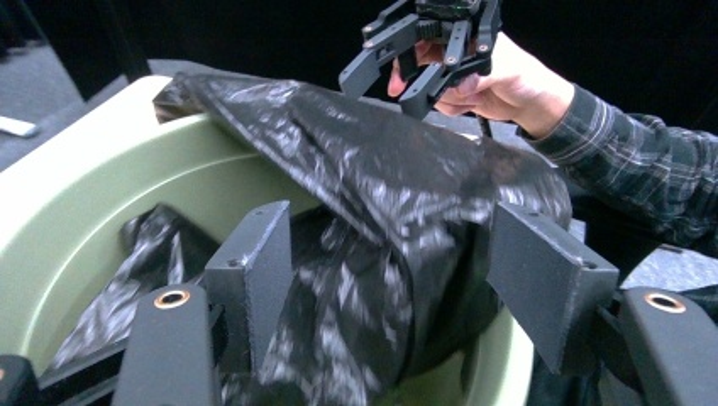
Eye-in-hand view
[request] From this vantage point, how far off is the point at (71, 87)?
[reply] about 1.74 meters
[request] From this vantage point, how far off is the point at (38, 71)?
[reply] about 1.83 meters
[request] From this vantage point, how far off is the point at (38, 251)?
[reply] about 0.16 meters
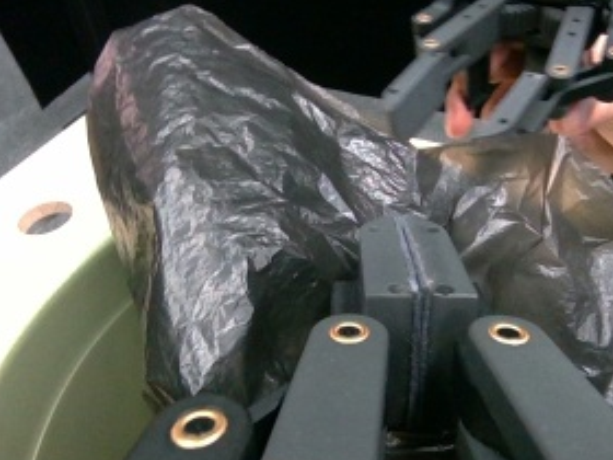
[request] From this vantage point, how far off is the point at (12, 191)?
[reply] about 0.51 meters
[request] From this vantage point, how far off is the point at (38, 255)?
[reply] about 0.45 meters
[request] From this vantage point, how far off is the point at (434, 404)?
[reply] about 0.08 meters
